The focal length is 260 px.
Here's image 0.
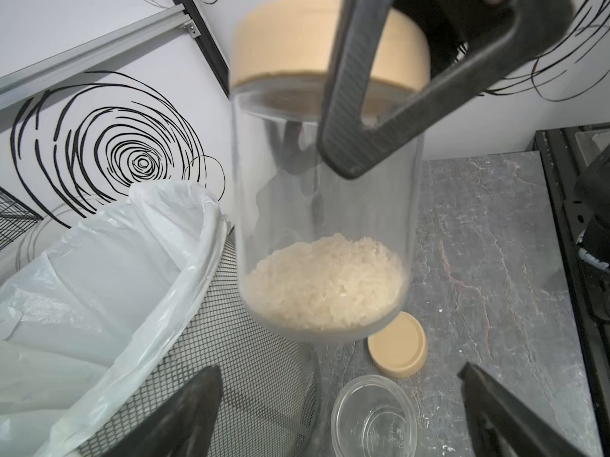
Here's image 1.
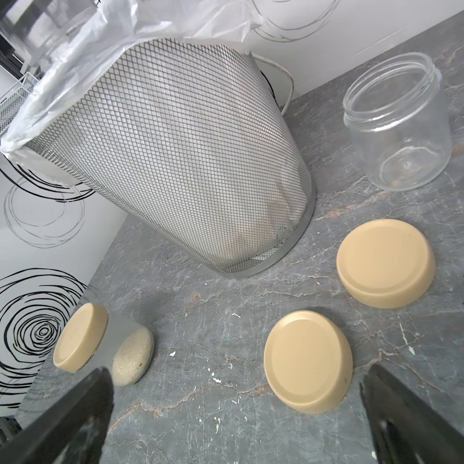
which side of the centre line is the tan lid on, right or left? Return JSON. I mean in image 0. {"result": "right"}
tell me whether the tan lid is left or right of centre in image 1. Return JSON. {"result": "right"}
